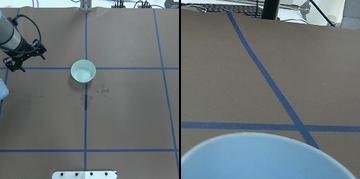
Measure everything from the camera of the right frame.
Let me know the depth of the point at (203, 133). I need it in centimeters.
about 29.0 cm
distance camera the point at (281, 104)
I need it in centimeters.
about 37.2 cm
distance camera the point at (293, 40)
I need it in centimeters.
about 59.8 cm
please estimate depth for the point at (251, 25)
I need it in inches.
about 24.8 in
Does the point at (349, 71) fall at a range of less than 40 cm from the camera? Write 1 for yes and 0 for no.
0
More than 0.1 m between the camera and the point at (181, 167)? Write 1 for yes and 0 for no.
1
